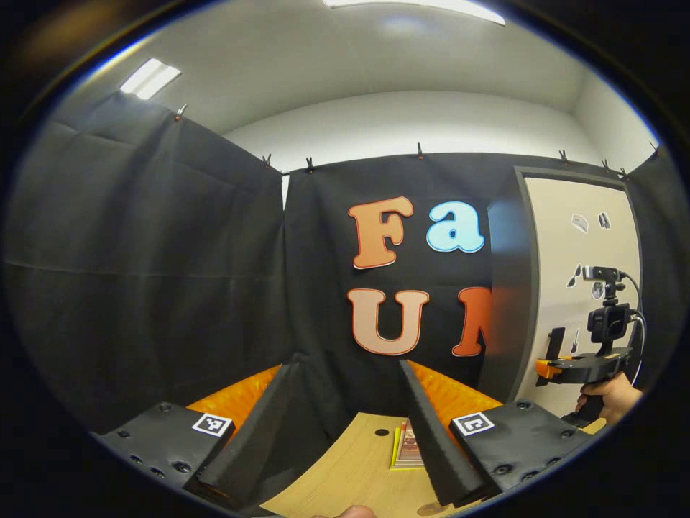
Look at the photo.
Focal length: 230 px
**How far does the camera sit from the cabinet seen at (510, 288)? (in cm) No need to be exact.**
About 46 centimeters.

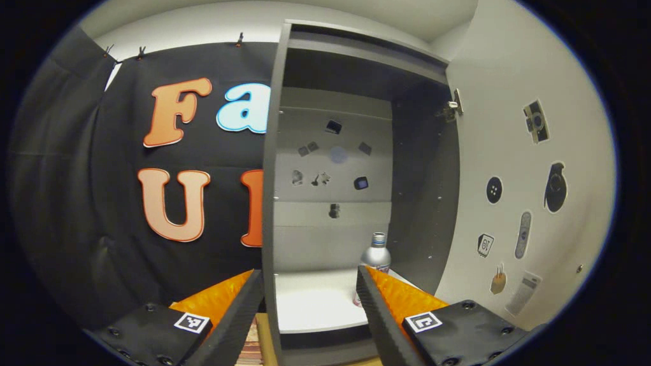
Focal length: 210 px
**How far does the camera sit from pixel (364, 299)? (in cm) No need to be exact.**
About 12 centimeters.

